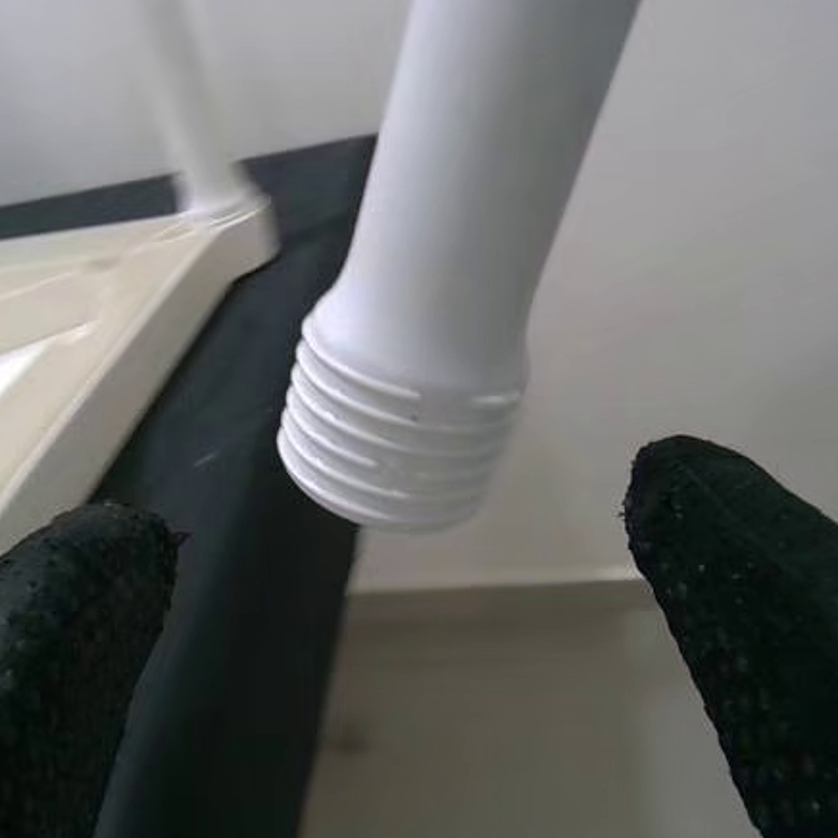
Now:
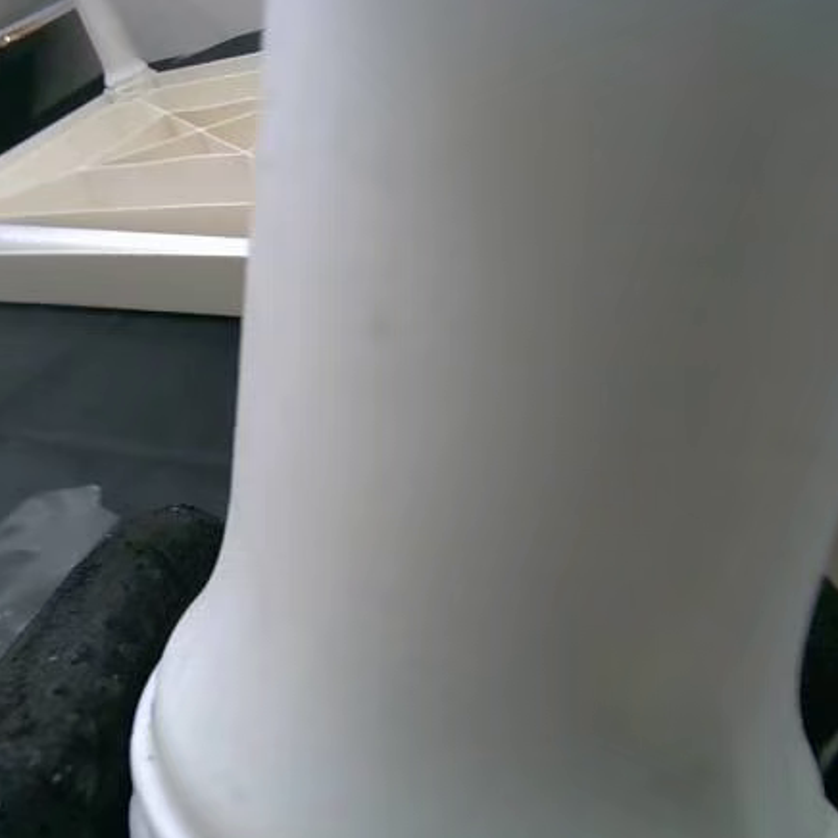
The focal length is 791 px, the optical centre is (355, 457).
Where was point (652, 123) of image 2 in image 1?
out of view
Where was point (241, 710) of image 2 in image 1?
out of view
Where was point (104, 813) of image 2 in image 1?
on the gripper
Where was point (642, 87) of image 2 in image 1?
out of view
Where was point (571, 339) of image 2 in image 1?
out of view
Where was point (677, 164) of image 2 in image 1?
out of view
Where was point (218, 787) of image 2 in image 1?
out of view
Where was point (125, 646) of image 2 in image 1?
on the gripper
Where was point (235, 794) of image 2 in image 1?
out of view
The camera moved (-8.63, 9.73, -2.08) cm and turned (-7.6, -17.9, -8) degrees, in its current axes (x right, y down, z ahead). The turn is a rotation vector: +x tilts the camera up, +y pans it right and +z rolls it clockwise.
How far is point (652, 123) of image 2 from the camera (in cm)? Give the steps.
Same point in image 1: out of view, so can't triangulate
Depth ≈ 5.3 cm
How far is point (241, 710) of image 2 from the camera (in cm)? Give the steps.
Same point in image 1: out of view, so can't triangulate
Depth ≈ 6.0 cm
